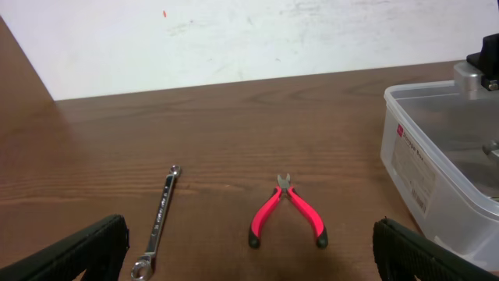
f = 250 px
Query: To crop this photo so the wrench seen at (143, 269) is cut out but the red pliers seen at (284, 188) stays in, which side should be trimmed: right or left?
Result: Left.
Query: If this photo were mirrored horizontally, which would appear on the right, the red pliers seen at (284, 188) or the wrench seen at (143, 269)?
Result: The wrench.
